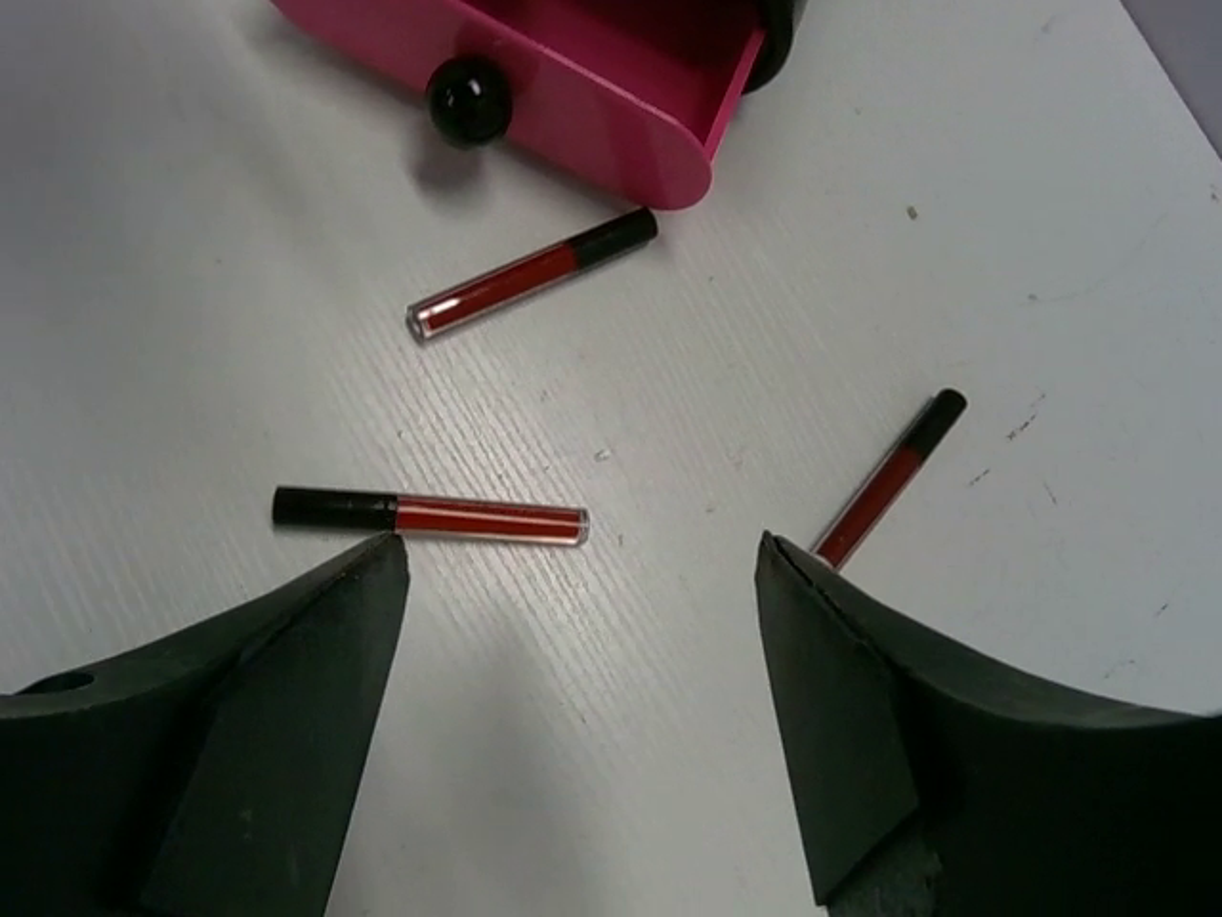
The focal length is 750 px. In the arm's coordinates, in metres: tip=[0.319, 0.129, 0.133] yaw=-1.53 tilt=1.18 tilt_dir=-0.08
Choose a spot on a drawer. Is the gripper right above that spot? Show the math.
Drawer: pixel (592, 127)
Spot straight below the gripper: (495, 605)
Gap right in the picture ≈ 0.021 m
Gap up in the picture ≈ 0.166 m
Picture right, in the arm's axes = (cos(yaw), sin(yaw)) = (cos(-1.53), sin(-1.53)) = (0.041, -0.999)
Picture up, in the arm's axes = (-sin(yaw), cos(yaw)) = (0.999, 0.041)
Move = gap right * picture right + gap up * picture up = 0.021 * (0.041, -0.999) + 0.166 * (0.999, 0.041) = (0.167, -0.014) m
Goal = tip + move = (0.319, 0.129) + (0.167, -0.014) = (0.486, 0.115) m
Length of the move = sqrt(0.167^2 + (-0.014)^2) = 0.168 m
Lined up (within 0.02 m)? 0.168 >= 0.02, so no
